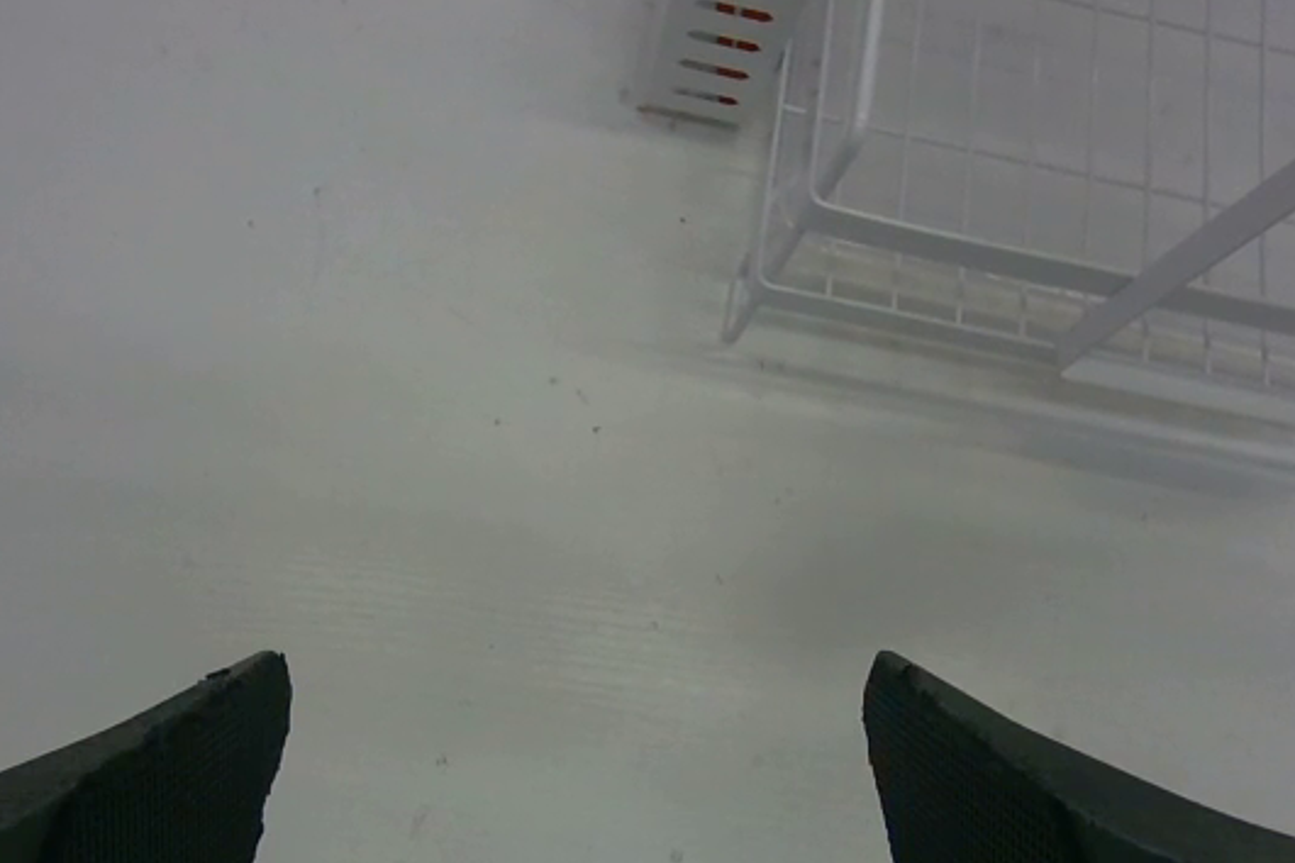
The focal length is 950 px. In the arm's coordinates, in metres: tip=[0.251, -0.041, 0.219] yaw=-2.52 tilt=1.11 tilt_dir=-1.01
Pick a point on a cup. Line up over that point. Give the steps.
Cup: pixel (713, 45)
Where the gripper would land: (518, 779)
Offset right in the picture ≈ 0.063 m
Offset up in the picture ≈ 0.270 m
Picture right, in the arm's axes = (cos(yaw), sin(yaw)) = (cos(-2.52), sin(-2.52)) = (-0.813, -0.582)
Picture up, in the arm's axes = (-sin(yaw), cos(yaw)) = (0.582, -0.813)
Move = offset right · picture right + offset up · picture up = 0.063 · (-0.813, -0.582) + 0.270 · (0.582, -0.813) = (0.106, -0.256) m
Goal = tip + move = (0.251, -0.041) + (0.106, -0.256) = (0.357, -0.297) m
Length of the move = √(0.106² + (-0.256)²) = 0.277 m
Lined up before moving (within 0.02 m)? 0.277 ≥ 0.02, so no
